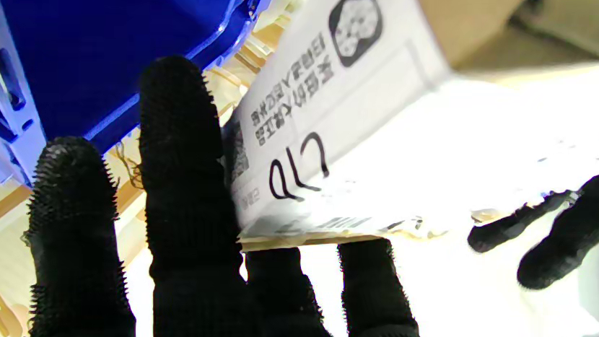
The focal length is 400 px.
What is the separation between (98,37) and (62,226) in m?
0.223

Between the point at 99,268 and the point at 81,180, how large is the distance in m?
0.023

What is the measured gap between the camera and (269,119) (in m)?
0.081

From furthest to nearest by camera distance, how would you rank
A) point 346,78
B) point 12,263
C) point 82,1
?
point 12,263
point 82,1
point 346,78

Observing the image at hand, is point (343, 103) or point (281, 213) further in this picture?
point (281, 213)

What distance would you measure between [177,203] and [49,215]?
35 millimetres

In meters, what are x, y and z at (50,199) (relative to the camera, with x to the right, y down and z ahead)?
(-0.061, 0.008, 0.098)

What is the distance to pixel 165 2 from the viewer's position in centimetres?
30.5

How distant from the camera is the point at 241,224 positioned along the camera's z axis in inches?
3.75

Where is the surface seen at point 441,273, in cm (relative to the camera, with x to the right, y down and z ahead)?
(26.1, 19.2, 73.7)

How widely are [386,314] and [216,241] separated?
0.210 feet

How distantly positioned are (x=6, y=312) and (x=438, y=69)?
607mm

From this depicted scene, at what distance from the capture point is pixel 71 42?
266 mm

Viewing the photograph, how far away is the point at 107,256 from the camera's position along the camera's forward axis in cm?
10.3

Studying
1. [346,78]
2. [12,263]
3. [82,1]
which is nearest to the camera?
[346,78]

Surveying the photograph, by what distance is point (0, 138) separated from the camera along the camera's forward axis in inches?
5.85

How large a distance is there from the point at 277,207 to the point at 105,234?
2.01 inches

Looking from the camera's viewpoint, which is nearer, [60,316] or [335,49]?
[335,49]

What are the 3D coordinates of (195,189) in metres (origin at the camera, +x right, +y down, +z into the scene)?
(-0.024, 0.005, 0.093)

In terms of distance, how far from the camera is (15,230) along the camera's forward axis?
54.5 cm

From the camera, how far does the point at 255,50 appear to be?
92.6 cm

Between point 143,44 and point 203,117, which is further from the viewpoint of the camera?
point 143,44

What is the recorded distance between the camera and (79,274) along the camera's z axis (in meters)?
0.098
